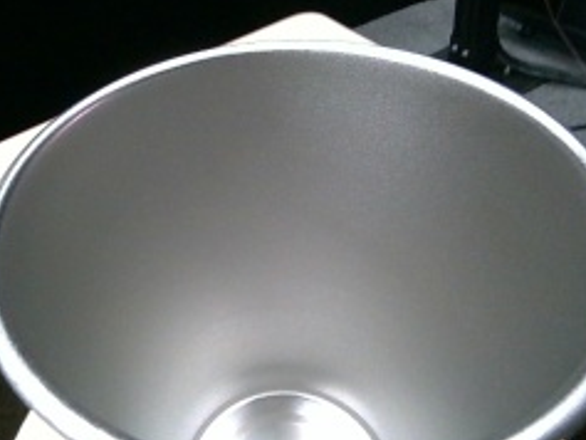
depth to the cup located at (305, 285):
11.2 cm
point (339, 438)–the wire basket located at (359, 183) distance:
Not in this picture
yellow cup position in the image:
No yellow cup in this image
